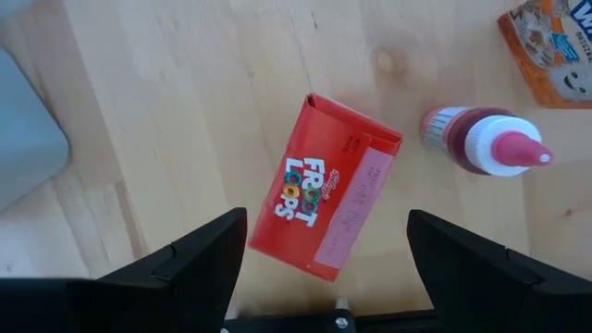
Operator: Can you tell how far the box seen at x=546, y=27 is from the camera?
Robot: Approximately 17.0 cm.
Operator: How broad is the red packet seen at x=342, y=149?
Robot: Approximately 4.1 cm.
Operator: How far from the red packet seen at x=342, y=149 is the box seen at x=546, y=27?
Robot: Approximately 15.3 cm.
